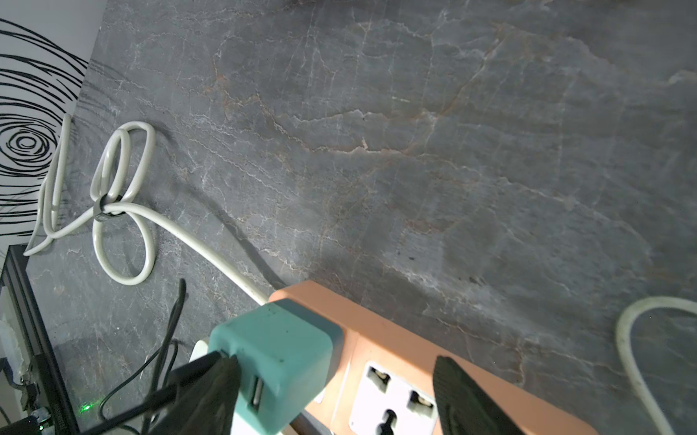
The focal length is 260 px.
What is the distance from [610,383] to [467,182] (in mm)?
95

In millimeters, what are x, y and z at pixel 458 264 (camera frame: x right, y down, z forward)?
(55, 22, 135)

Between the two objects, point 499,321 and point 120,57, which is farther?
point 120,57

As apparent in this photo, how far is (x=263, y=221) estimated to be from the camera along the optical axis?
193 millimetres

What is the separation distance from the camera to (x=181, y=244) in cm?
23.4

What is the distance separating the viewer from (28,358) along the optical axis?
371 mm

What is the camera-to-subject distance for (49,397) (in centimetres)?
31.8

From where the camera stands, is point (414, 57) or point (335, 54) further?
point (335, 54)

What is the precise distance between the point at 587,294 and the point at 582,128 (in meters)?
0.066

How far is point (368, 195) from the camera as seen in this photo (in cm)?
15.9

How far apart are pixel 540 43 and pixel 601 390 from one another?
0.143 m

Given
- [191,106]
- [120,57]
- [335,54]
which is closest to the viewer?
[335,54]

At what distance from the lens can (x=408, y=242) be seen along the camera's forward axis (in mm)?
147

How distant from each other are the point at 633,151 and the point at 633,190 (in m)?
0.015

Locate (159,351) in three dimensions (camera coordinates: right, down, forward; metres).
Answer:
(-0.177, 0.117, 0.240)

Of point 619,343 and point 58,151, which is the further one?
point 58,151

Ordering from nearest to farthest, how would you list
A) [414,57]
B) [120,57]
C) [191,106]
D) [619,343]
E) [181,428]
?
1. [181,428]
2. [619,343]
3. [414,57]
4. [191,106]
5. [120,57]

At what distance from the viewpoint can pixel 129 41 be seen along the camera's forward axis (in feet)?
0.968

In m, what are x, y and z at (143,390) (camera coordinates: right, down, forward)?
(-0.201, 0.158, 0.249)

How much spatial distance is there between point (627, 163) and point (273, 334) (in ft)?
0.511

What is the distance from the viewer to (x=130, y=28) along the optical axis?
294mm

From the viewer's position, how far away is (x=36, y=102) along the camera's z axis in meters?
0.374

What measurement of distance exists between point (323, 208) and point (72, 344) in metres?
0.397
